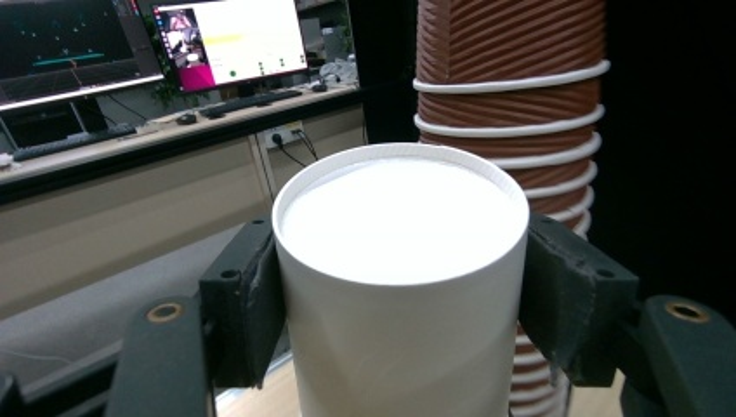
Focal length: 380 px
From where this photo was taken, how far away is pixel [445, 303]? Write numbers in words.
Seven centimetres.
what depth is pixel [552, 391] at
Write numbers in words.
Twenty-one centimetres.
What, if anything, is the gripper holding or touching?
The gripper is holding a white cylindrical object between its two dark jaws.
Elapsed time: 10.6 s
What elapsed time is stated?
The stated elapsed time is 10.6 s.
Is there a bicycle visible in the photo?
No, there is no bicycle visible in the photo.
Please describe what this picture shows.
The picture shows a white cylinder held between two dark gripper jaws, with a brown ribbed column wrapped in white rings behind it and a desk with two monitors in the background.
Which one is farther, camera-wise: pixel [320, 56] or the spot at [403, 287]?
Pixel [320, 56].
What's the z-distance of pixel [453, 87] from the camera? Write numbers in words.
Sixteen centimetres.
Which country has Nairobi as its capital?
Kenya
